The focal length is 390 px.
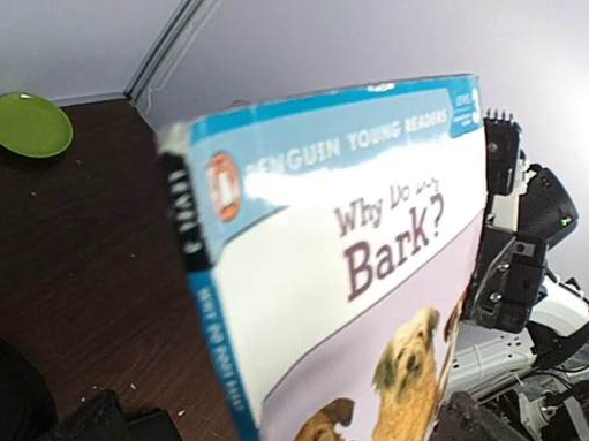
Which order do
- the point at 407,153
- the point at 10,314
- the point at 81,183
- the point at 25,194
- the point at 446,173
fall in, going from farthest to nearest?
the point at 81,183 → the point at 25,194 → the point at 10,314 → the point at 446,173 → the point at 407,153

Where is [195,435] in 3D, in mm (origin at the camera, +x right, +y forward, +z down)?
(-120, 417, 265)

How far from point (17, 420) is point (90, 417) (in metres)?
0.21

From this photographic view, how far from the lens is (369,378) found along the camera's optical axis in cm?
11.3

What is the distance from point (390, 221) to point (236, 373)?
0.06 m

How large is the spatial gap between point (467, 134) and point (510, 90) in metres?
0.54

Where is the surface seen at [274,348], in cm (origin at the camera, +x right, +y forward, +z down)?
(-0.4, 7.6, 2.6)

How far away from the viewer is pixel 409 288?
120 mm

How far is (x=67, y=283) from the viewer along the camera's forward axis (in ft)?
1.40

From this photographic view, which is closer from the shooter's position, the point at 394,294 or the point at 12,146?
the point at 394,294

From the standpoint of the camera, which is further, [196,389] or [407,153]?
[196,389]

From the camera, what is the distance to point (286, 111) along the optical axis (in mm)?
73

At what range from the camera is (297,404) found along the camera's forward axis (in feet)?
0.28

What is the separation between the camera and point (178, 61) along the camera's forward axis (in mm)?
758

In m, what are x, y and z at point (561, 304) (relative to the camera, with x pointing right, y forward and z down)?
(0.335, 0.401, 0.105)

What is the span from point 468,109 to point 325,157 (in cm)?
8.8

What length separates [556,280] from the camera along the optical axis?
0.41 meters

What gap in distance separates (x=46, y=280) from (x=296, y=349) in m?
0.45

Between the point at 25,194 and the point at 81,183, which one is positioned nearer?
the point at 25,194

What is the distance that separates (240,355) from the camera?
68 millimetres

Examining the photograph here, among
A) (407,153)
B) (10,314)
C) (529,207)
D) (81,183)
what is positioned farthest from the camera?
(81,183)

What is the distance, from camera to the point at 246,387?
7.0cm

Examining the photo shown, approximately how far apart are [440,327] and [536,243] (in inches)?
5.62
